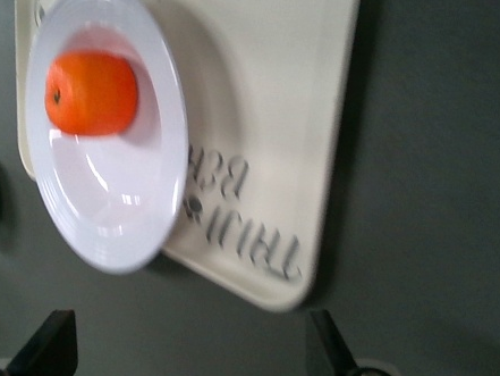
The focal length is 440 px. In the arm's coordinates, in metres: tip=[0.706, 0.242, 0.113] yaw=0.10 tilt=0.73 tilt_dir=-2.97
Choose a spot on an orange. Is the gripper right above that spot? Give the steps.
Orange: pixel (90, 99)
Going straight down, the gripper lands at: (331, 250)
Error right in the picture ≈ -0.164 m
Error up in the picture ≈ 0.088 m
Picture right, in the arm's axes = (cos(yaw), sin(yaw)) = (cos(0.10), sin(0.10)) = (0.995, 0.100)
Picture up, in the arm's axes = (-sin(yaw), cos(yaw)) = (-0.100, 0.995)
Move = error right × picture right + error up × picture up = -0.164 × (0.995, 0.100) + 0.088 × (-0.100, 0.995) = (-0.172, 0.071) m
Goal = tip + move = (0.706, 0.242) + (-0.172, 0.071) = (0.534, 0.313) m
Distance to move = √((-0.172)² + 0.071²) = 0.186 m
Lined up (within 0.02 m)? 0.186 ≥ 0.02, so no
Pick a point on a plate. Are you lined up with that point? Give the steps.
Plate: pixel (110, 190)
Going straight down, the gripper lands at: (331, 250)
Error right in the picture ≈ -0.204 m
Error up in the picture ≈ 0.010 m
Picture right, in the arm's axes = (cos(yaw), sin(yaw)) = (cos(0.10), sin(0.10)) = (0.995, 0.100)
Picture up, in the arm's axes = (-sin(yaw), cos(yaw)) = (-0.100, 0.995)
Move = error right × picture right + error up × picture up = -0.204 × (0.995, 0.100) + 0.010 × (-0.100, 0.995) = (-0.204, -0.010) m
Goal = tip + move = (0.706, 0.242) + (-0.204, -0.010) = (0.502, 0.232) m
Distance to move = √((-0.204)² + (-0.010)²) = 0.204 m
Lined up (within 0.02 m)? 0.204 ≥ 0.02, so no
